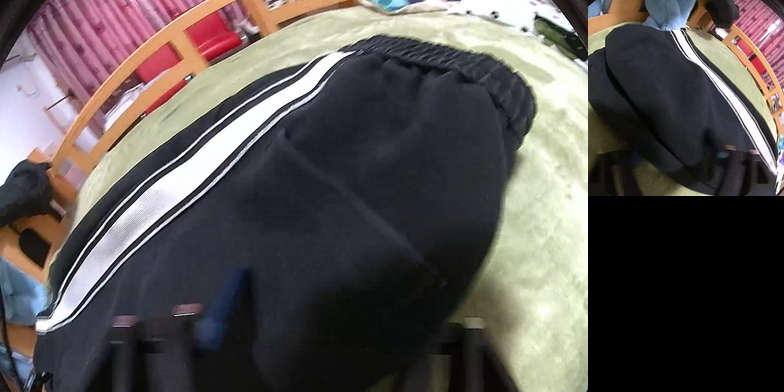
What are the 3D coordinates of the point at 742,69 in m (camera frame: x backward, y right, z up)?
(-0.586, 0.429, 0.223)

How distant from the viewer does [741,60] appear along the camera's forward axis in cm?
68.0

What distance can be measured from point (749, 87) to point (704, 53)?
1.167 feet

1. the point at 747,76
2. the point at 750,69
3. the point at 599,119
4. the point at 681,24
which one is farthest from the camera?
the point at 750,69

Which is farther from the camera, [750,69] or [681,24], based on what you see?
[750,69]

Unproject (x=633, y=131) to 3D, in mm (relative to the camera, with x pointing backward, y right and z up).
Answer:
(-82, -55, -36)

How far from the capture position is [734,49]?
0.663 metres

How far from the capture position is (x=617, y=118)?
0.079 meters

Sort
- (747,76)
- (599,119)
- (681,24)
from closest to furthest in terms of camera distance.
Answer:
(599,119), (681,24), (747,76)

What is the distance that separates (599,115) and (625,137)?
0.042 metres

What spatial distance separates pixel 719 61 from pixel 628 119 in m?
0.406

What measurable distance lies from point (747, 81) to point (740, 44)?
149.9cm

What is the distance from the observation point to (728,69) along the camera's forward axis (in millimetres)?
390

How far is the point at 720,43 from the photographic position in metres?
0.627

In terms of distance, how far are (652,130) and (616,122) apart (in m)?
0.042

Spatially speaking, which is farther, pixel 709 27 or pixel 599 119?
pixel 709 27

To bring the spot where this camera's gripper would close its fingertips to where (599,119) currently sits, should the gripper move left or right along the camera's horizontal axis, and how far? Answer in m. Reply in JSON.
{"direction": "left", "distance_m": 0.087}

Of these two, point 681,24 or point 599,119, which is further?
point 681,24

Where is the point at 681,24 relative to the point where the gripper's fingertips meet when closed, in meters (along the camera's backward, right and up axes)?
(-0.122, 0.001, 0.299)

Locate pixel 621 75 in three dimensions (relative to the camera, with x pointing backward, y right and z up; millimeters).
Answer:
(-89, -76, 28)

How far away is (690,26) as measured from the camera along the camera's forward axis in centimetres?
49.9

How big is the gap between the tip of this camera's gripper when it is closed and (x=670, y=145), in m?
0.040

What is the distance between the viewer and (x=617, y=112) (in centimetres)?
8.1

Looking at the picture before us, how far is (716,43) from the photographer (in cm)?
58.9

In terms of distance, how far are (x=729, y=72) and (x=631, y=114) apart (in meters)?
0.390

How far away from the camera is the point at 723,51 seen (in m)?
0.552

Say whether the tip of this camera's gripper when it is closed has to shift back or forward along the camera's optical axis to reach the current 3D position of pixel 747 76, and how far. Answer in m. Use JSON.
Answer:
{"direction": "forward", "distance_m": 0.457}
